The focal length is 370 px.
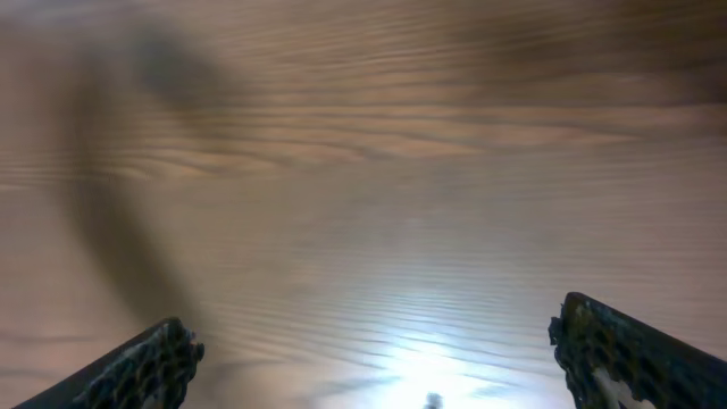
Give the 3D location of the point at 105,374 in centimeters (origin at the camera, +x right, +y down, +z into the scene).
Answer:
(-4.7, 3.2, 6.7)

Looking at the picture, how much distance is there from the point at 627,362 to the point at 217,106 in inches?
15.50

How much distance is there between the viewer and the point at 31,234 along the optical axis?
0.478 meters

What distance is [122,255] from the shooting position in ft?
1.378

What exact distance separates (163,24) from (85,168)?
199 mm

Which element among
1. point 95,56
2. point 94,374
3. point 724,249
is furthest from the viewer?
point 95,56

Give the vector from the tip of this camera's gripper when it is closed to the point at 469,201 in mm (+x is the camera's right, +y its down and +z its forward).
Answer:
(87, -36, 196)

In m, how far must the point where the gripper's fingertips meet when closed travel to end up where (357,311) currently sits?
0.233

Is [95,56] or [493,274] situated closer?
[493,274]

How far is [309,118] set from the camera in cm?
34.4

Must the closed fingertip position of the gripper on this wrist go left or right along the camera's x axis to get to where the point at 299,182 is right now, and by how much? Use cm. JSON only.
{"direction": "left", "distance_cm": 5.6}

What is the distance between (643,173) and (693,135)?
37 mm

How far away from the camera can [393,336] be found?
0.308 m

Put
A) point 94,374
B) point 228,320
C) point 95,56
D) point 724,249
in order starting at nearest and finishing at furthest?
point 94,374
point 724,249
point 228,320
point 95,56

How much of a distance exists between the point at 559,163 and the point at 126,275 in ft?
1.484

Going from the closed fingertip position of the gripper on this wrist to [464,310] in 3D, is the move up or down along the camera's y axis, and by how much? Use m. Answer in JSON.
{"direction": "down", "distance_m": 0.050}

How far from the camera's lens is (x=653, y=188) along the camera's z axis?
0.251 meters

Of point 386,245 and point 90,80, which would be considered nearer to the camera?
point 386,245

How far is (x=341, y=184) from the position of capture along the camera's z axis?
1.082 feet

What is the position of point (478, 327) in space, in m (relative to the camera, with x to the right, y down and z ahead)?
(0.092, 0.097, 0.286)

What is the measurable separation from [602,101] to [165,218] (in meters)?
0.420

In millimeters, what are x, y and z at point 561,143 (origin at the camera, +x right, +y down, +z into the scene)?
(149, -43, 271)

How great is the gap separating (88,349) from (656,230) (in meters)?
0.579

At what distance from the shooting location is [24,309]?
1.562 feet

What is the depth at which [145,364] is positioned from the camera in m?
0.079

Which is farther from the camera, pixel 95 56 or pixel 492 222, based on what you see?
pixel 95 56

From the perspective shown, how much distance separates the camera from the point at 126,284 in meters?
0.416
